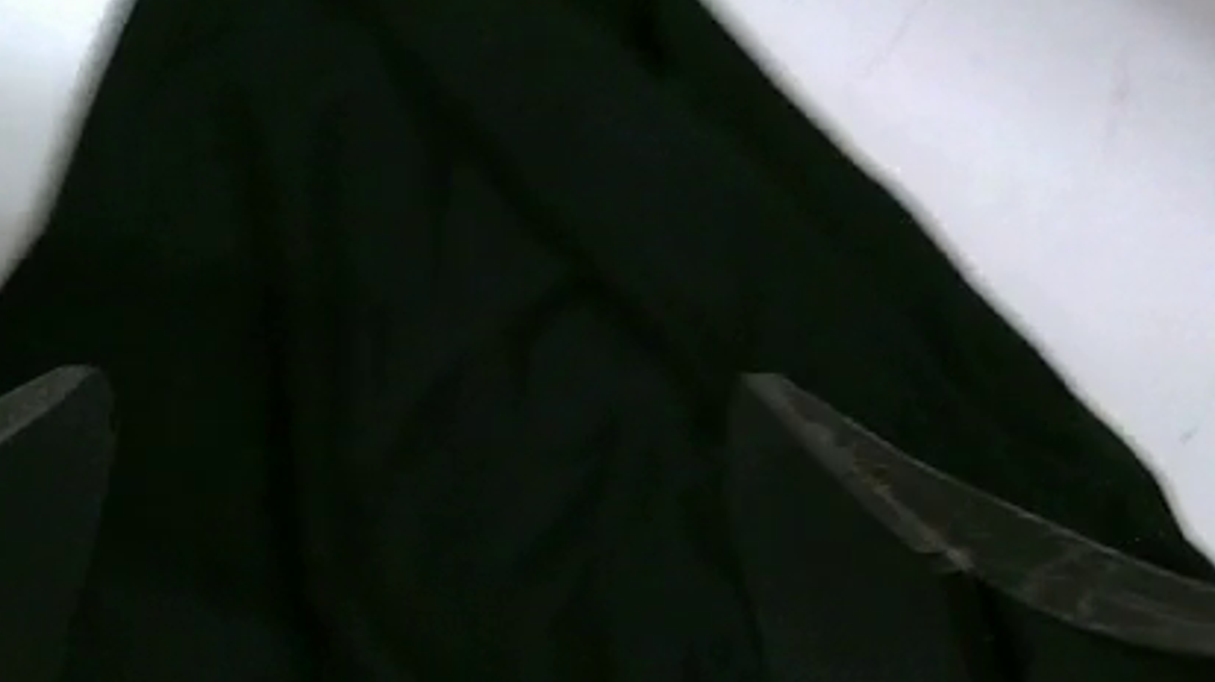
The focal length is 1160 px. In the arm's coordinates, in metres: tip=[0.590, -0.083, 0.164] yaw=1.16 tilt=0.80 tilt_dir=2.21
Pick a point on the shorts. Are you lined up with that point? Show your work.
Shorts: pixel (419, 201)
Going straight down, the gripper lands at: (157, 224)
Offset right in the picture: about 0.067 m
Offset up in the picture: about 0.001 m
Picture right, in the arm's axes = (cos(yaw), sin(yaw)) = (cos(1.16), sin(1.16)) = (0.399, 0.917)
Picture up, in the arm's axes = (-sin(yaw), cos(yaw)) = (-0.917, 0.399)
Move = offset right * picture right + offset up * picture up = 0.067 * (0.399, 0.917) + 0.001 * (-0.917, 0.399) = (0.026, 0.062) m
New position = tip + move = (0.590, -0.083) + (0.026, 0.062) = (0.616, -0.021) m
Distance to move = sqrt(0.026^2 + 0.062^2) = 0.067 m
Lined up (within 0.02 m)? 0.067 >= 0.02, so no
